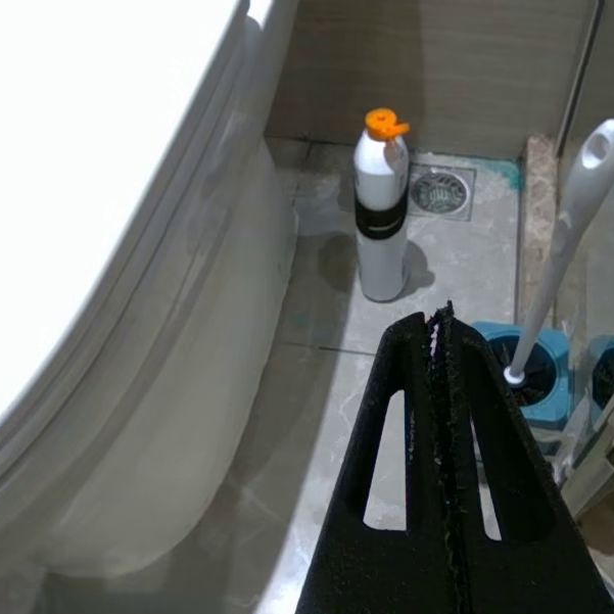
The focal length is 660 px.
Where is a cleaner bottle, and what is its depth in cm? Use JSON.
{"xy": [383, 151], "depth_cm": 64.5}
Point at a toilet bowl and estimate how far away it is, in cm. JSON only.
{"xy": [1, 238], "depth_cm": 36.6}
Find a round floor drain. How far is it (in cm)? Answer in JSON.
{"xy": [437, 190], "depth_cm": 92.4}
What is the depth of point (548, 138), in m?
0.895
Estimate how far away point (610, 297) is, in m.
0.488
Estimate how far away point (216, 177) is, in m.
0.458
